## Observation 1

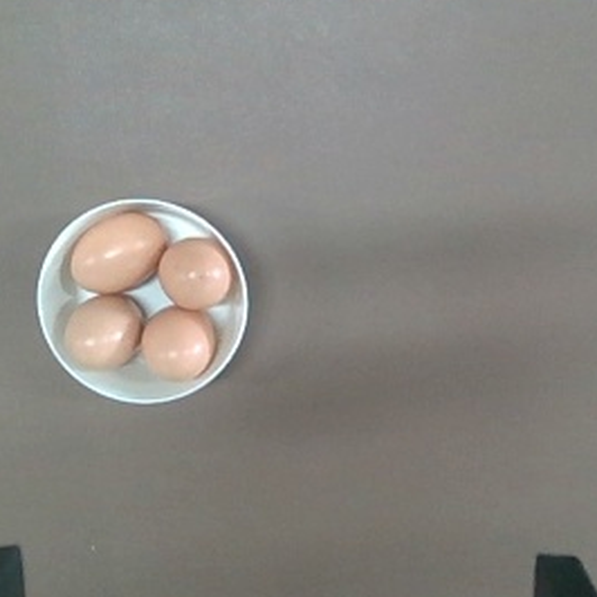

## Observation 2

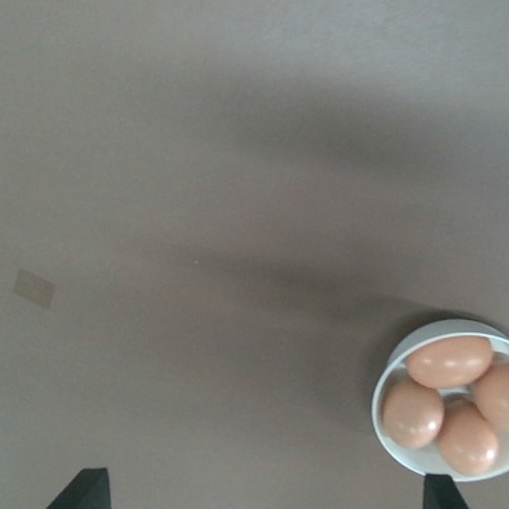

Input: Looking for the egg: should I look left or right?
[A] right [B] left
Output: A
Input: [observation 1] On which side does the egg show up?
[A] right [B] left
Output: B
